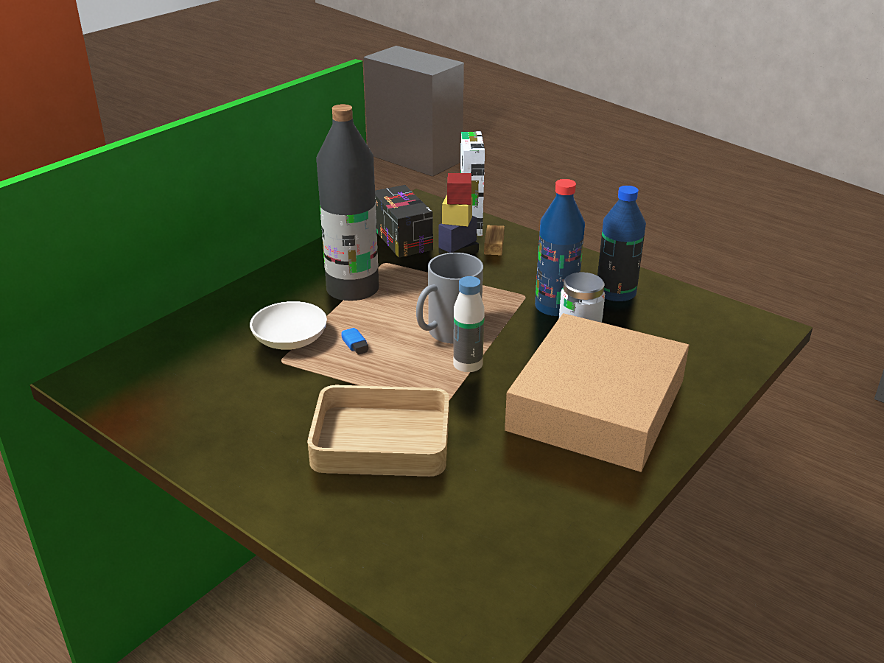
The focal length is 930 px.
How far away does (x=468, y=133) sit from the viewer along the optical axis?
1.69 meters

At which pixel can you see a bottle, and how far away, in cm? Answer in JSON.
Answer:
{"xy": [558, 247], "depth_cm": 142.3}

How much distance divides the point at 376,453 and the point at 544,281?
1.492ft

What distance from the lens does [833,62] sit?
3.73m

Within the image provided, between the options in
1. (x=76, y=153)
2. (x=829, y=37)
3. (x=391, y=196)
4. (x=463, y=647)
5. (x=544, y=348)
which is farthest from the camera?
(x=829, y=37)

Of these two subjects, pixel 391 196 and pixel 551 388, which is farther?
pixel 391 196

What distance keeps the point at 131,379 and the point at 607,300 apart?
753mm

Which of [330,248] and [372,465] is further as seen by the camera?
[330,248]

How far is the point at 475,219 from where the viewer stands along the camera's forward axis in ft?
5.39

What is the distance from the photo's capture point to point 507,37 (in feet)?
16.55

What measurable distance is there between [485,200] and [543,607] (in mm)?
2834

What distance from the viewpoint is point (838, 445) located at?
247.3 centimetres

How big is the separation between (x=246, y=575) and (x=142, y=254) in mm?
848

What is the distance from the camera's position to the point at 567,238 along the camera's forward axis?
141.4 cm

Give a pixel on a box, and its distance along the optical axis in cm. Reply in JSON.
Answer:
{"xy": [404, 221], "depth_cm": 161.5}

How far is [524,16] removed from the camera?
489.6 cm

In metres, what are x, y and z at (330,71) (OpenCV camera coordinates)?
(-0.215, -0.499, 1.793)

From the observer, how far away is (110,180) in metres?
1.49

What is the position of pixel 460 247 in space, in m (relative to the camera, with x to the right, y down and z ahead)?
(0.032, -0.148, 1.640)
